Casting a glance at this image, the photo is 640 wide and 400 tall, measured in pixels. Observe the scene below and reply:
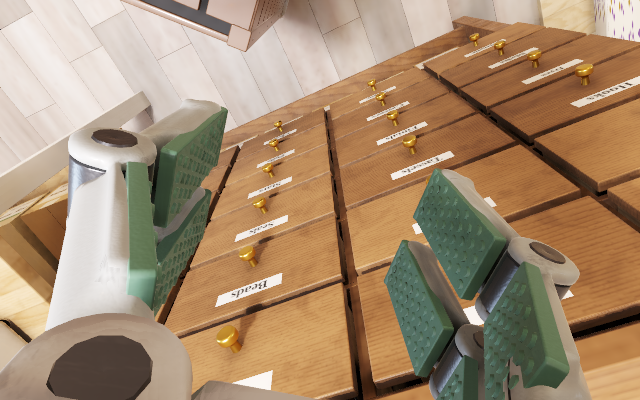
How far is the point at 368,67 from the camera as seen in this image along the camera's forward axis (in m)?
1.400

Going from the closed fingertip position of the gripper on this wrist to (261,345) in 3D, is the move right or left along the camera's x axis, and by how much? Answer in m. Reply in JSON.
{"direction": "left", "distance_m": 0.057}

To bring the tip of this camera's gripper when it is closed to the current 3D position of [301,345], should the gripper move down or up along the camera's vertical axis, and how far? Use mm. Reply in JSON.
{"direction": "down", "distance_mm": 130}

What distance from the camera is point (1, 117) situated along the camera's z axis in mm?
1457

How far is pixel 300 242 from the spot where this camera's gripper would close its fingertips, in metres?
0.399

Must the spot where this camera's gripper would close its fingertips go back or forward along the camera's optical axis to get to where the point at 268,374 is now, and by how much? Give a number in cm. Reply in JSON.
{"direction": "forward", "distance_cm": 22.8}

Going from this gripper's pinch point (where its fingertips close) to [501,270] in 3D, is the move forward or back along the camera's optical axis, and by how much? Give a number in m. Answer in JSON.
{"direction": "back", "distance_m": 0.034}

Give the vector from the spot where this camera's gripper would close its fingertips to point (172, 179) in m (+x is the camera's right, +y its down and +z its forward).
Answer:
(-0.031, -0.012, -0.042)

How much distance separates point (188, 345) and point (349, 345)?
0.200 m

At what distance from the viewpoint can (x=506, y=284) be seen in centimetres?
9.3

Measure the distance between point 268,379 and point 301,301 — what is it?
9.2 cm

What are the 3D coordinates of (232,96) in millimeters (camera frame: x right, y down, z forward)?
(-321, -380, 1438)

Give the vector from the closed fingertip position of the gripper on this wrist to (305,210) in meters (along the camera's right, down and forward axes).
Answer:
(-0.020, 0.009, 0.465)

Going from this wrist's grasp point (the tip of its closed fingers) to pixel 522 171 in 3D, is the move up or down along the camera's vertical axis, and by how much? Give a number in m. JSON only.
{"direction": "up", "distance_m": 0.040}

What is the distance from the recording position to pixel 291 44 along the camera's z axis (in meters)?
1.357

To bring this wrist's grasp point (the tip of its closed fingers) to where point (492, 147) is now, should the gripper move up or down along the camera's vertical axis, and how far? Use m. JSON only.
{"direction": "up", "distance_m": 0.077}

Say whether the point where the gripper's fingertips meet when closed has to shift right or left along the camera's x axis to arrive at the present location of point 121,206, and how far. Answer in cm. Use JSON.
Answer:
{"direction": "left", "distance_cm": 2.9}

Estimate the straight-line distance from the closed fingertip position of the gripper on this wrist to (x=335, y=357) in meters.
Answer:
0.250

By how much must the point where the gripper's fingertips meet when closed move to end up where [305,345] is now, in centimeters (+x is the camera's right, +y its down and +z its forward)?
(-1.2, 13.0, 23.9)

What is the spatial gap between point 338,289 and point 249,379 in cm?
12.2
